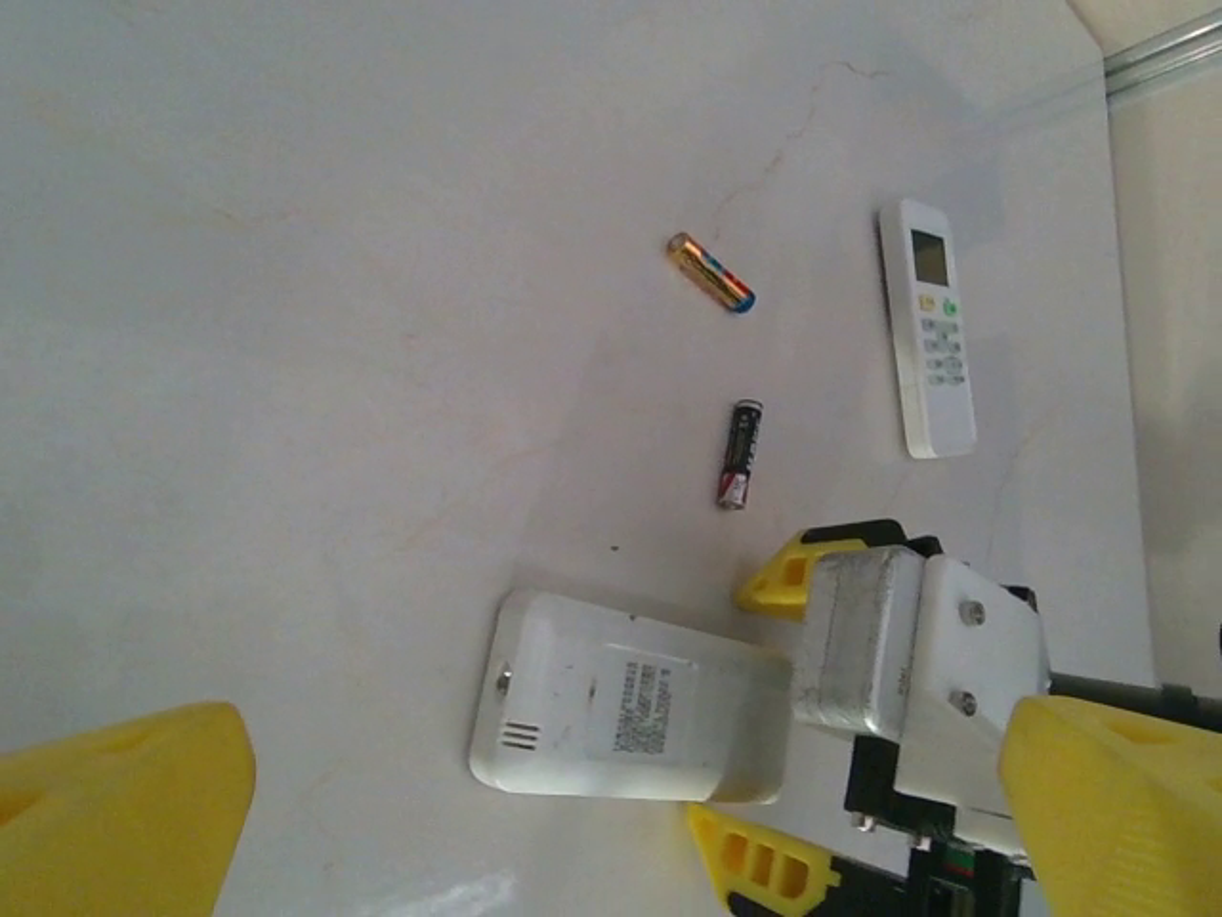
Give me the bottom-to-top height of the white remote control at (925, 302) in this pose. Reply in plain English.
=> Its top is 1.7cm up.
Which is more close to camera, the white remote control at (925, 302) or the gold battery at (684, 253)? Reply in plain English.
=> The gold battery is in front.
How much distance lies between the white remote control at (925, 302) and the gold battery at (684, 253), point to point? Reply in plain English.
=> Roughly 16.7cm in a straight line.
